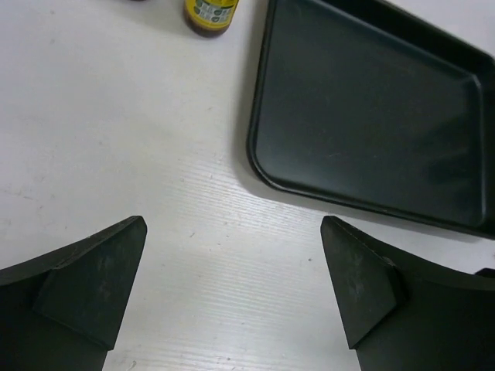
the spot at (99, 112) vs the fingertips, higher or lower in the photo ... Higher.
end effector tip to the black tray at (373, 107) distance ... 26.1 cm.
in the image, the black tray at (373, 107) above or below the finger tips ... Above.
